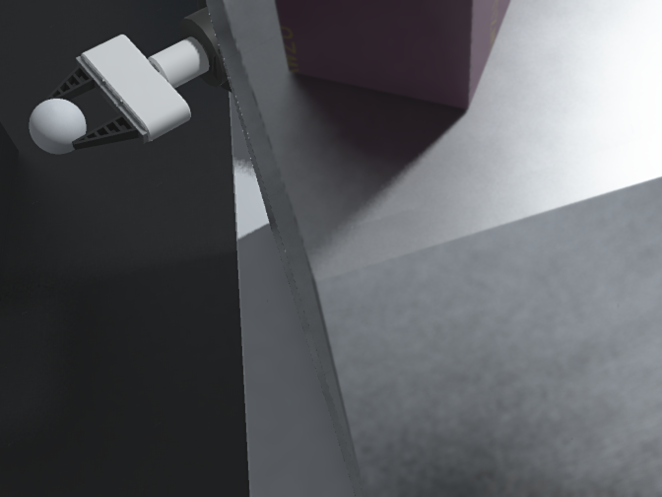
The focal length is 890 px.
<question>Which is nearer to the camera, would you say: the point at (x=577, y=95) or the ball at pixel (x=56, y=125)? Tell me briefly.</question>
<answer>Looks like the point at (x=577, y=95).</answer>
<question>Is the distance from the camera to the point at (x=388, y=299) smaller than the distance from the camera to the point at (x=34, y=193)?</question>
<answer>Yes</answer>
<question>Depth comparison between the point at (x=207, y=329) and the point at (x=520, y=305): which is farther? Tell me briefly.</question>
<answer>Probably the point at (x=207, y=329).</answer>
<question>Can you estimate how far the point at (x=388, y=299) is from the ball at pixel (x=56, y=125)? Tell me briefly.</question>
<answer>approx 27 inches</answer>
